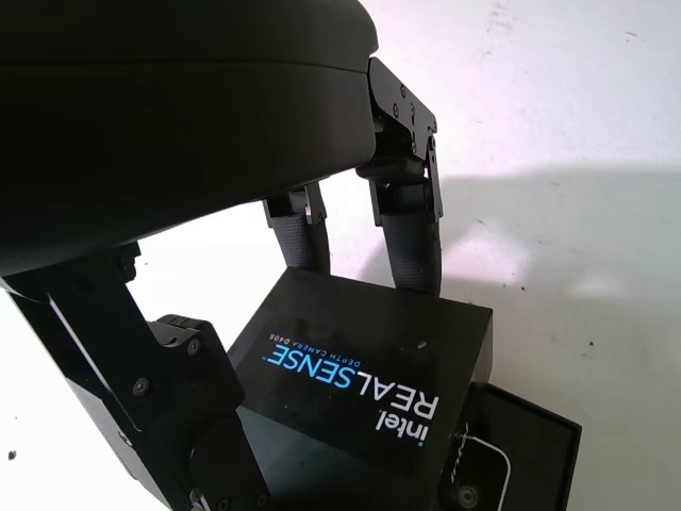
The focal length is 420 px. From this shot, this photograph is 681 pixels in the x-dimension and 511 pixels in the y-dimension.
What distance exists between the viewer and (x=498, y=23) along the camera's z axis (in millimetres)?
298

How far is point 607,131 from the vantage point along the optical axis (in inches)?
10.05

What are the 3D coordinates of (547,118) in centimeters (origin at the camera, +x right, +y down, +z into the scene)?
(13.0, -8.4, 26.1)

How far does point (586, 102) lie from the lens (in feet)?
0.870

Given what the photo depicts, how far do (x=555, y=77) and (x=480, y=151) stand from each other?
8.4cm

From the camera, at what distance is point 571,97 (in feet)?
0.877

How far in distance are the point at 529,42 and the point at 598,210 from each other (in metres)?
0.136

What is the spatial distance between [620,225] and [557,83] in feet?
0.354

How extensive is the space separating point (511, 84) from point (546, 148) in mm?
54

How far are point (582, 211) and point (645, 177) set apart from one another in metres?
0.047

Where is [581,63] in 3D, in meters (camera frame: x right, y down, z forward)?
(0.163, -0.127, 0.279)

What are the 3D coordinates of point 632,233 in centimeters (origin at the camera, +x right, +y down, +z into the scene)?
(15.7, -1.0, 22.2)

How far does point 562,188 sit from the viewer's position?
0.785 feet

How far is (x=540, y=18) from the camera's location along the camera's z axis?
0.297 m

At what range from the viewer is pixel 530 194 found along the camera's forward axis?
0.779 feet

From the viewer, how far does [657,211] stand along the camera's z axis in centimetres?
22.9

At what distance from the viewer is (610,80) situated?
0.272 metres

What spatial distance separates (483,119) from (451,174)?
0.047 metres
